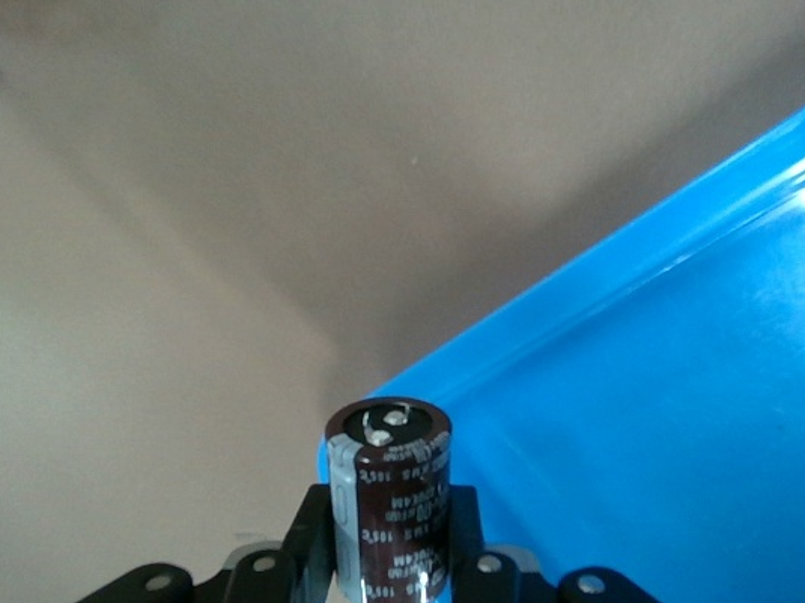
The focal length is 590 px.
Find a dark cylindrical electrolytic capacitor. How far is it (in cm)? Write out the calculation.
Pixel: (387, 444)
Edge pixels: (333, 506), (447, 506)
Size in pixels = 447 − 333 = 114 px
Physical size ≈ 2.7 cm
Depth = focal length × physical size ÷ size in pixels = 590 × 2.7 ÷ 114 = 14.0 cm
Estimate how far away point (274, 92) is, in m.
0.207
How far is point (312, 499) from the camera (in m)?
0.151
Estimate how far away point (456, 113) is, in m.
0.190
